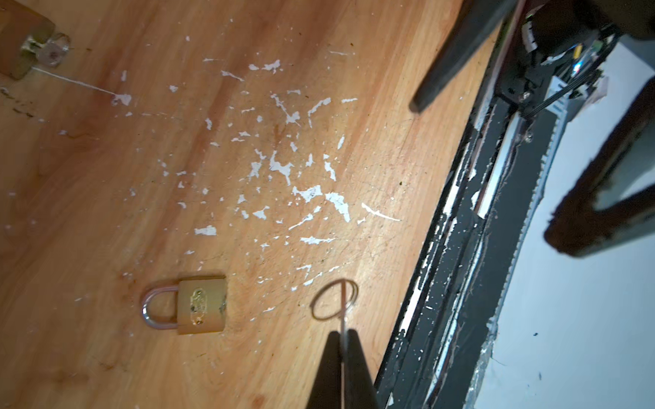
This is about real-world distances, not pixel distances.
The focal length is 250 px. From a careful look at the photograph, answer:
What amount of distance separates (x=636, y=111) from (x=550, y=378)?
0.40 meters

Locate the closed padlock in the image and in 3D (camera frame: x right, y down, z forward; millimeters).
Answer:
(202,310), at (-117, 93, 243)

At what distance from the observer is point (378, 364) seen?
0.943 feet

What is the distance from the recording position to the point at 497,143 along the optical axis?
12.61 inches

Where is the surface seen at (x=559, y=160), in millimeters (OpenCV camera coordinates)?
(328, -58, 333)

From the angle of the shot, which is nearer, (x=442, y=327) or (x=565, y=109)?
(x=442, y=327)

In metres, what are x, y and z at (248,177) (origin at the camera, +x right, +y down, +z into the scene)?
(-0.082, -0.027, 0.267)

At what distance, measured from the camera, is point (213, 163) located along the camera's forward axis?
0.26m

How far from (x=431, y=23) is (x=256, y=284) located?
0.36 meters

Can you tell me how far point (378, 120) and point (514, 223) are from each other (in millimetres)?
224

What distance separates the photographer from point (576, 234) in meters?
0.07

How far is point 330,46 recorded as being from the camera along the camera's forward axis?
0.926 feet

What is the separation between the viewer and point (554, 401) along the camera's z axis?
32.6 cm

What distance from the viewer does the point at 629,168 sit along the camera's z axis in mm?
73

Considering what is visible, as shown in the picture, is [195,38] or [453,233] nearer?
[195,38]

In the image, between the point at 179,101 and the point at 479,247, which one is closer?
the point at 179,101

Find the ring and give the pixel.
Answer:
[313,304]

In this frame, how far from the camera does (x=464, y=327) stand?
305 millimetres

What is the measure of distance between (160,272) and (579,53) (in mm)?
585
